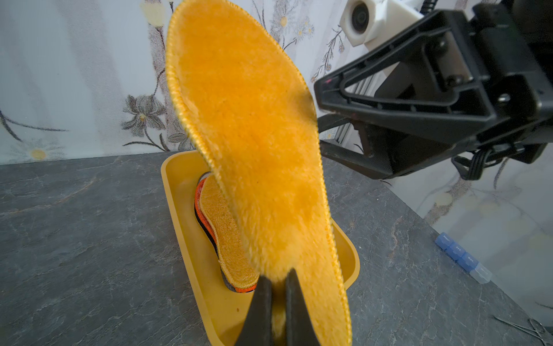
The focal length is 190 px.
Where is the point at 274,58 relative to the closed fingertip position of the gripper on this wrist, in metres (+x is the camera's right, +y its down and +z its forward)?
(-0.004, -0.114, 0.022)

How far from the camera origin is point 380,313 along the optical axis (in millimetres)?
332

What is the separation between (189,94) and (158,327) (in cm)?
28.9

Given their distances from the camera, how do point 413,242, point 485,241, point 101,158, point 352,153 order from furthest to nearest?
1. point 485,241
2. point 413,242
3. point 101,158
4. point 352,153

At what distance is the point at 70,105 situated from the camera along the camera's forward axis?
37.7 centimetres

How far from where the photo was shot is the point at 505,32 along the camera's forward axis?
0.306ft

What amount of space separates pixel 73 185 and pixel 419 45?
529mm

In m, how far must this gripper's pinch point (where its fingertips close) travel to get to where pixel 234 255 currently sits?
0.218

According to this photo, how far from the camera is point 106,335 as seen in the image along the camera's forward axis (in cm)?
22.7

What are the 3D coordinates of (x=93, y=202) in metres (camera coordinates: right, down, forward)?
(-0.332, 0.053, 0.340)

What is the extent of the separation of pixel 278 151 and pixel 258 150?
0.011 meters

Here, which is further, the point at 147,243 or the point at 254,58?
the point at 147,243

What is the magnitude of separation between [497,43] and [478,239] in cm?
64.7

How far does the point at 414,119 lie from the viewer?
0.098 meters

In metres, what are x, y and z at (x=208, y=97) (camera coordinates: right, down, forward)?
(-0.035, -0.033, 0.093)

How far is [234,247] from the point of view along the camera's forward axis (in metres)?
0.299

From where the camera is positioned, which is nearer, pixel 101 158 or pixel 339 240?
pixel 339 240

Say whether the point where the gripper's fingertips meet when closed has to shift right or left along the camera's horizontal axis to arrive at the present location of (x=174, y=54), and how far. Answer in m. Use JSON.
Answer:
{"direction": "left", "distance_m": 0.051}

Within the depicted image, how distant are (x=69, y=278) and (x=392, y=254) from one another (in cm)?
55.9

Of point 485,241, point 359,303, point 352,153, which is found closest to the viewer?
point 352,153

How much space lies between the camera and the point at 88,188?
0.357 meters

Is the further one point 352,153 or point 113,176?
point 113,176

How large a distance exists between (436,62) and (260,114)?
0.332 feet

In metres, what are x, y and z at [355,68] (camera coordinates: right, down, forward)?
(0.041, -0.053, 0.108)

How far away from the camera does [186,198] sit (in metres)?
0.381

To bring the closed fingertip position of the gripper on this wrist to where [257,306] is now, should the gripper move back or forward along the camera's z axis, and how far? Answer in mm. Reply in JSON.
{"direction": "back", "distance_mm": 26}

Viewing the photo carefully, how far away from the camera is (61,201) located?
1.075ft
